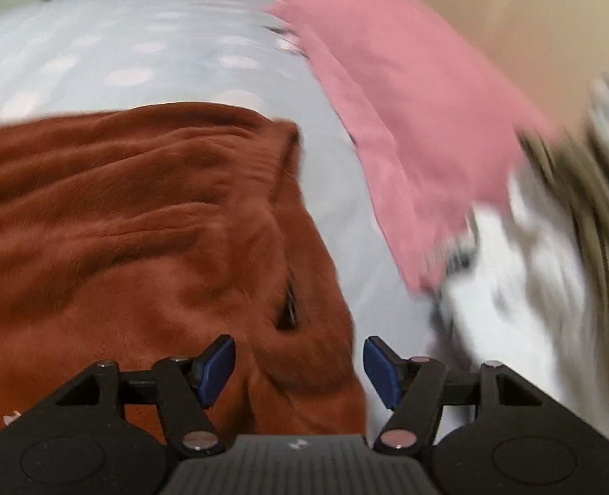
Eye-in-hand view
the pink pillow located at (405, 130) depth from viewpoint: 37 cm
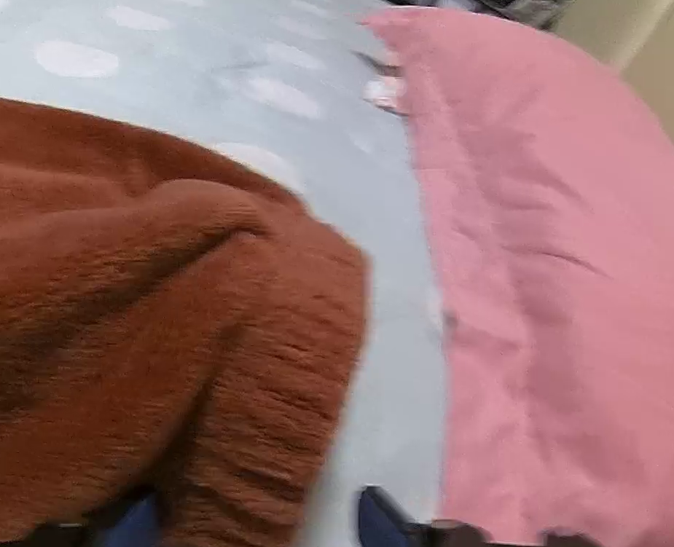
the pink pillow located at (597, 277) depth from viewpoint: 31 cm
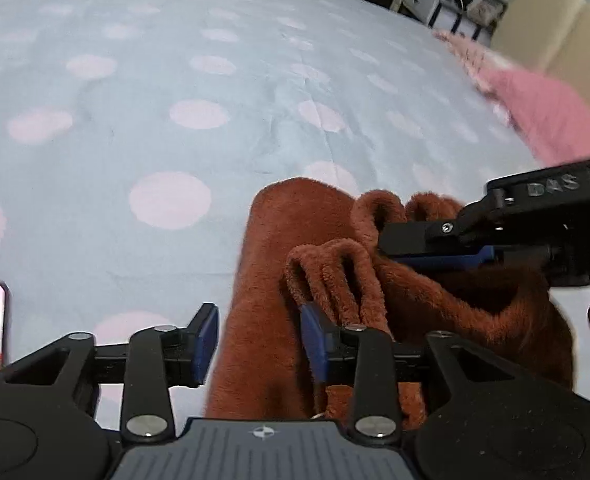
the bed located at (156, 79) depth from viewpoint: 46 cm
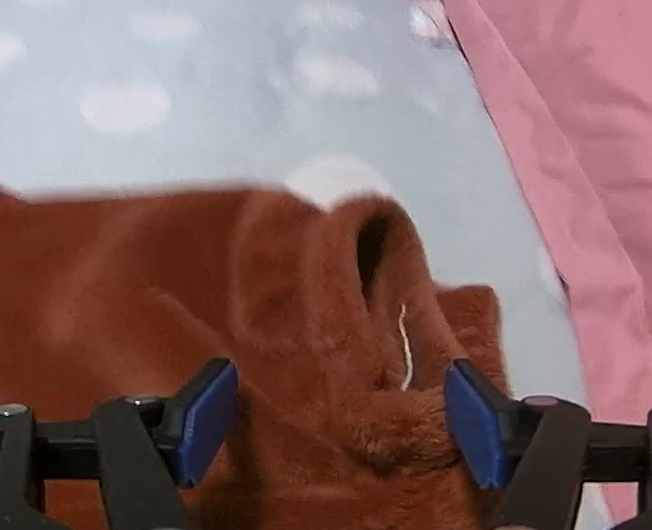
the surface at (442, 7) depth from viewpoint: 63 cm
